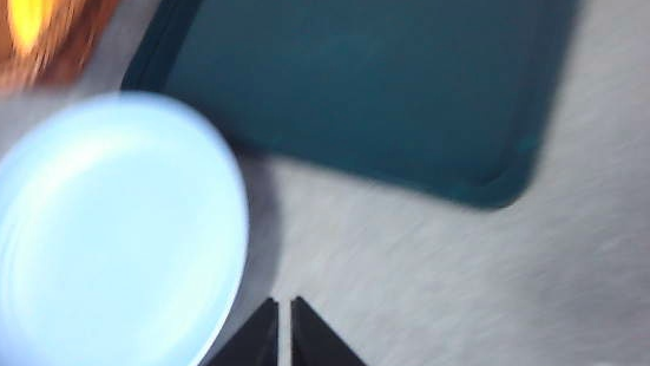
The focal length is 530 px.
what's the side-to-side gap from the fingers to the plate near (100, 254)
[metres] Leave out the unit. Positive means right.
-0.115
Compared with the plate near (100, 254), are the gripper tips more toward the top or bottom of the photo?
bottom
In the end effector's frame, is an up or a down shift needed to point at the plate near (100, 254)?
down
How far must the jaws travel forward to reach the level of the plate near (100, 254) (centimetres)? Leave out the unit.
19.4
